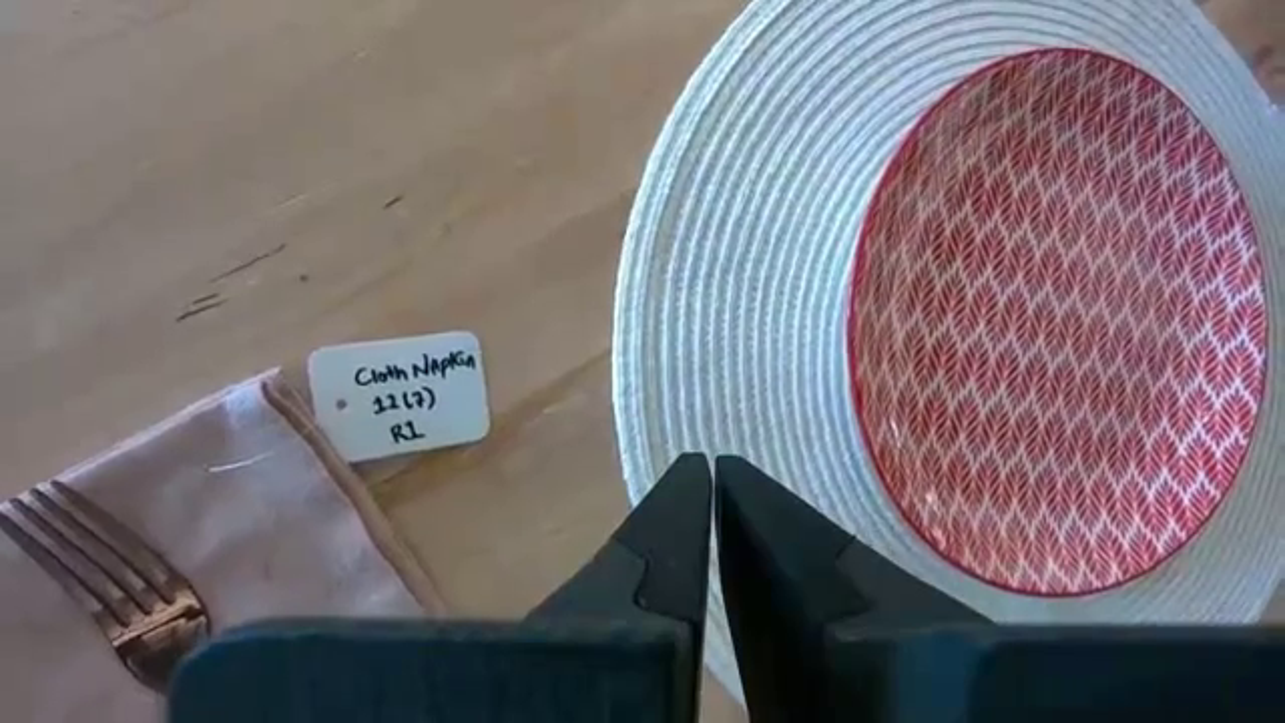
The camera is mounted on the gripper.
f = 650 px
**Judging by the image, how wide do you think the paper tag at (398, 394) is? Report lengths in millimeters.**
around 36 millimeters

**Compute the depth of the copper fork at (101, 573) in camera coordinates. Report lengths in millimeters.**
around 183 millimeters

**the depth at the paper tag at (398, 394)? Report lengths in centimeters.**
around 20.4 centimeters

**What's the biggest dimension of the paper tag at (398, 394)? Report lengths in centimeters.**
around 5.2 centimeters

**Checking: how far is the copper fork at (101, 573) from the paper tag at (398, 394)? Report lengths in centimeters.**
around 9.4 centimeters

